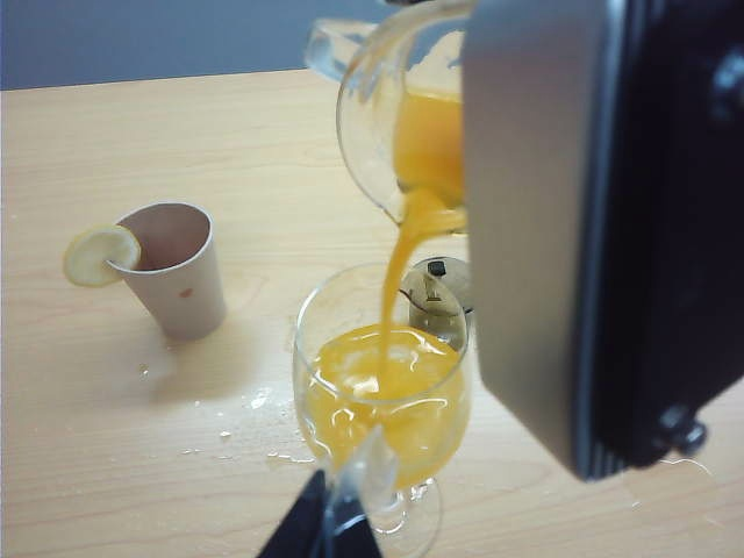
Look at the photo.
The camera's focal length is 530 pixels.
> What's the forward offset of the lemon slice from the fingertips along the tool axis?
The lemon slice: 26.0 centimeters.
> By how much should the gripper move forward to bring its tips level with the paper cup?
About 26.0 centimeters along the axis.
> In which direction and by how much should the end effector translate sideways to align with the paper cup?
13.8 centimeters to the left, more or less.
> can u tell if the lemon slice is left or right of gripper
For the lemon slice, it's left.
